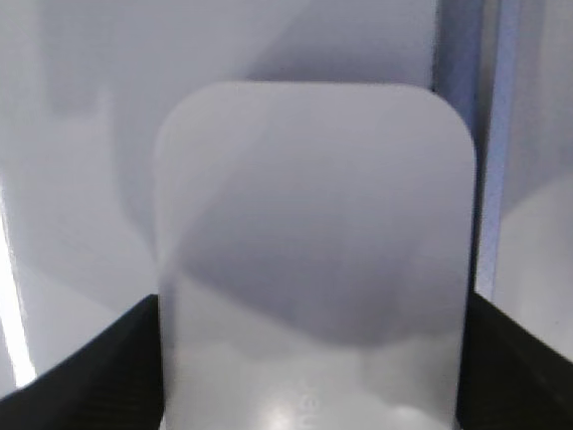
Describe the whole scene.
A pale grey-white object with rounded corners fills the middle of a blurry close-up, with faint lettering near its bottom. Dark gripper fingers appear on both sides of it at the lower edge. Behind it is a smooth grey background with a bluish-grey vertical strip on the right and a bright streak at the lower left.
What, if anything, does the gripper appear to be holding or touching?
It appears to be holding a pale grey-white object with rounded corners.
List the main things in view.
pale rounded object, dark gripper fingers, grey background surface, bluish-grey vertical strip
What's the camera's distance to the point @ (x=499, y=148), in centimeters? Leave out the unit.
12.7
